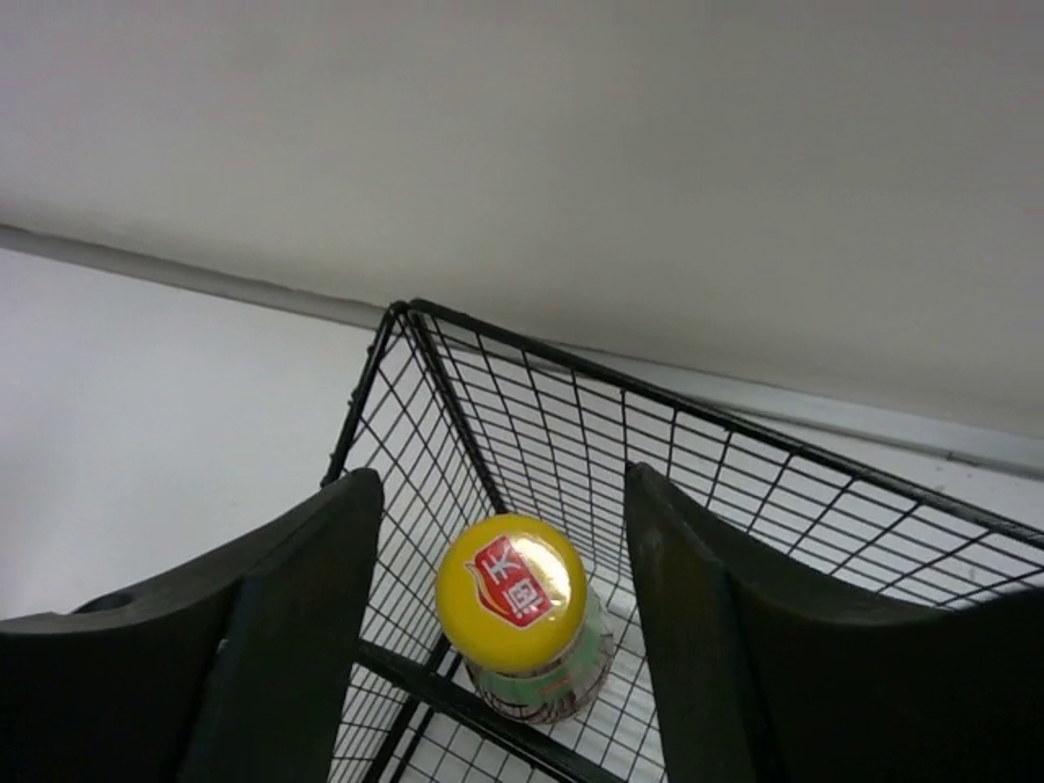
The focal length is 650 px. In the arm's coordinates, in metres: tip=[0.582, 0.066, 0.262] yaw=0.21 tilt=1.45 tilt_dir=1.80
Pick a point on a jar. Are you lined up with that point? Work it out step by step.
Jar: at (524, 619)
Where the gripper would land if lowered straight down: (562, 664)
Error right in the picture ≈ 0.005 m (measured in the arm's xy plane; from this camera angle, the point appears left of the landing spot)
Error up in the picture ≈ -0.032 m (measured in the arm's xy plane; from this camera angle, the point appears above the landing spot)
Picture right, in the arm's axes = (cos(yaw), sin(yaw)) = (cos(0.21), sin(0.21)) = (0.978, 0.208)
Picture up, in the arm's axes = (-sin(yaw), cos(yaw)) = (-0.208, 0.978)
Move = error right * picture right + error up * picture up = 0.005 * (0.978, 0.208) + (-0.032) * (-0.208, 0.978) = (0.012, -0.030) m
Goal = tip + move = (0.582, 0.066) + (0.012, -0.030) = (0.594, 0.036) m
Length of the move = sqrt(0.012^2 + (-0.030)^2) = 0.032 m
Lined up (within 0.02 m)? 0.032 >= 0.02, so no
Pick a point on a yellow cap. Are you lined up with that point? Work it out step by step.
Yellow cap: at (509, 586)
Where the gripper would land if lowered straight down: (562, 664)
Error right in the picture ≈ 0.002 m
Error up in the picture ≈ -0.025 m (measured in the arm's xy plane; from this camera angle, the point appears above the landing spot)
Picture right, in the arm's axes = (cos(yaw), sin(yaw)) = (cos(0.21), sin(0.21)) = (0.978, 0.208)
Picture up, in the arm's axes = (-sin(yaw), cos(yaw)) = (-0.208, 0.978)
Move = error right * picture right + error up * picture up = 0.002 * (0.978, 0.208) + (-0.025) * (-0.208, 0.978) = (0.007, -0.024) m
Goal = tip + move = (0.582, 0.066) + (0.007, -0.024) = (0.589, 0.042) m
Length of the move = sqrt(0.007^2 + (-0.024)^2) = 0.025 m
Lined up (within 0.02 m)? 0.025 >= 0.02, so no
